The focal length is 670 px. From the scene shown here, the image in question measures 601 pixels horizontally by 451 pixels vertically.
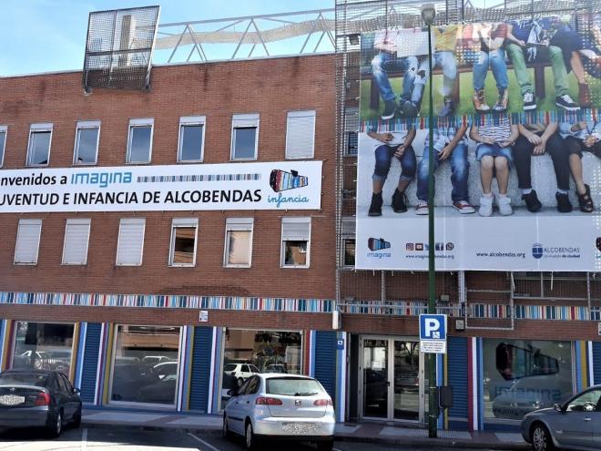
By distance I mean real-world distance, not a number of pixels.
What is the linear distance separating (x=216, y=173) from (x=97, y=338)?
637 cm

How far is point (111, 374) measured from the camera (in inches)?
813

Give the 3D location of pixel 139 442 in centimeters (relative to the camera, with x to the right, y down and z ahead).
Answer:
(-329, 444, 1359)

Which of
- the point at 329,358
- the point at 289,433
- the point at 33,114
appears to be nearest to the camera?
the point at 289,433

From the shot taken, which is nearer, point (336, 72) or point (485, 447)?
point (485, 447)

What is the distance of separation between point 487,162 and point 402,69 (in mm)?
3804

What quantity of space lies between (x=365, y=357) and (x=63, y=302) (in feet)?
32.0

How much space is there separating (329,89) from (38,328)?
39.6 ft

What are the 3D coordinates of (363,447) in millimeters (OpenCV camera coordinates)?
(1342, 4725, 14333)

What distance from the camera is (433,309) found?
15.8 m

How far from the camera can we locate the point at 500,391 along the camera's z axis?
18.4 metres

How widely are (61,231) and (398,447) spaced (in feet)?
43.3

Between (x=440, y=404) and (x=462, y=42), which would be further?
(x=462, y=42)

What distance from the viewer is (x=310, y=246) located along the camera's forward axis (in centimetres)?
1999

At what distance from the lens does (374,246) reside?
18815 millimetres

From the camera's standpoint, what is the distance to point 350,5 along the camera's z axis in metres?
21.3

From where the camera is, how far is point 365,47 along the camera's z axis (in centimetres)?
2030

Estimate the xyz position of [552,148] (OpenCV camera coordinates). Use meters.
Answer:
(6.76, -2.08, 18.34)

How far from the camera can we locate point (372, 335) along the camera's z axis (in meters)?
19.6

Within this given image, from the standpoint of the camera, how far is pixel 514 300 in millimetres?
18260

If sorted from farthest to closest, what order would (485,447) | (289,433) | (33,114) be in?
1. (33,114)
2. (485,447)
3. (289,433)

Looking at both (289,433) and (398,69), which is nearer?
(289,433)

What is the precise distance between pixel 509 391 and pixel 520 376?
50 cm
